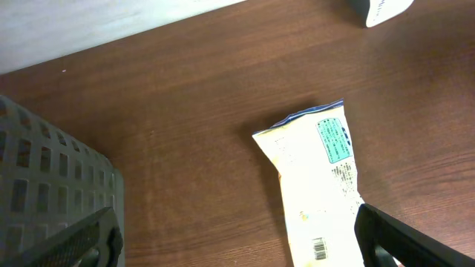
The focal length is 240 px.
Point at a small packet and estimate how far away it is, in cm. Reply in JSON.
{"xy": [304, 144], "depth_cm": 32.4}
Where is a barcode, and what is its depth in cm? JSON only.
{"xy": [319, 241], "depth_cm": 30.5}
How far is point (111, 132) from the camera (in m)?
0.421
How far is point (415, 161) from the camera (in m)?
0.335
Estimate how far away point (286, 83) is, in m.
0.404
